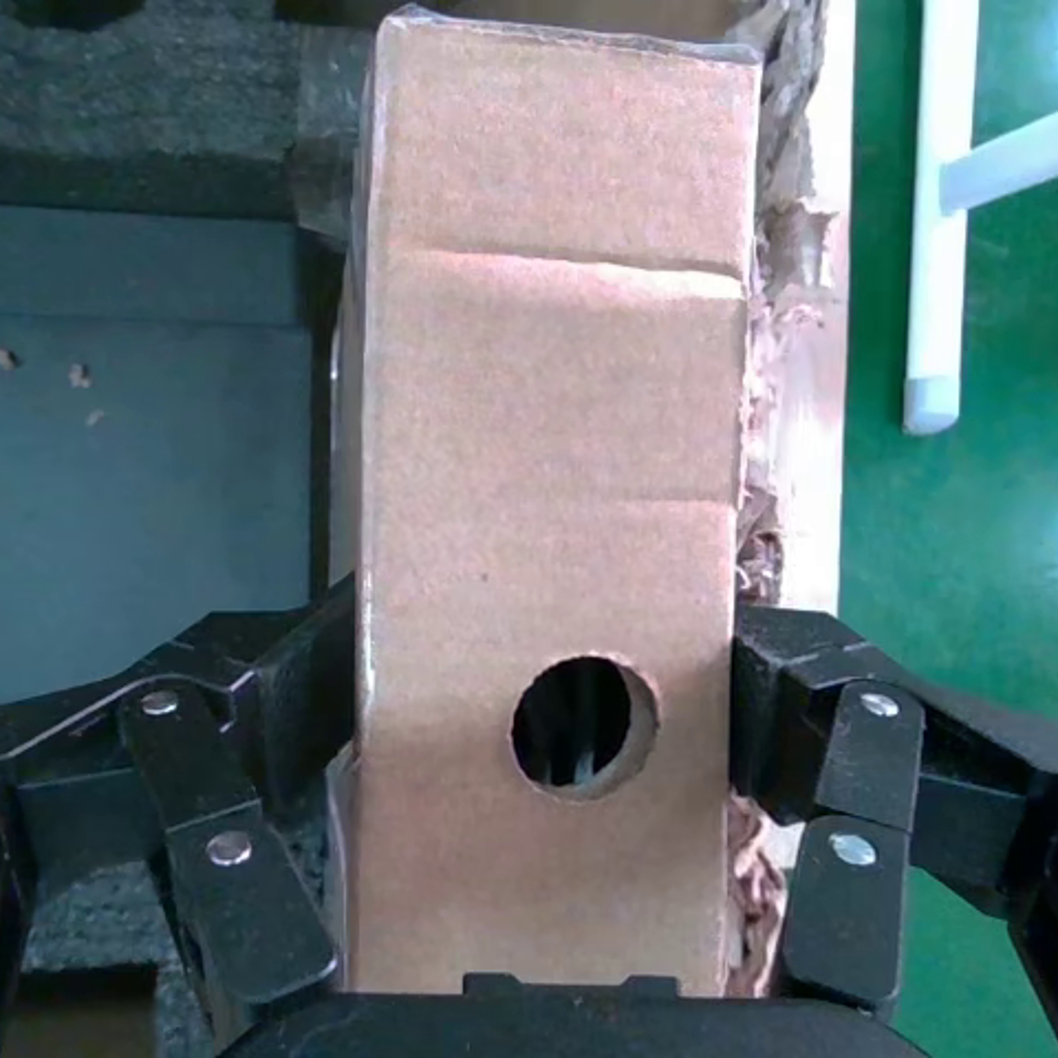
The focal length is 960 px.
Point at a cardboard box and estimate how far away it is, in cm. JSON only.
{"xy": [554, 166], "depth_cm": 12.4}
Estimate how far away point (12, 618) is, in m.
0.374
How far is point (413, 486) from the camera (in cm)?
12.5
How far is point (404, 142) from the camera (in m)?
0.121
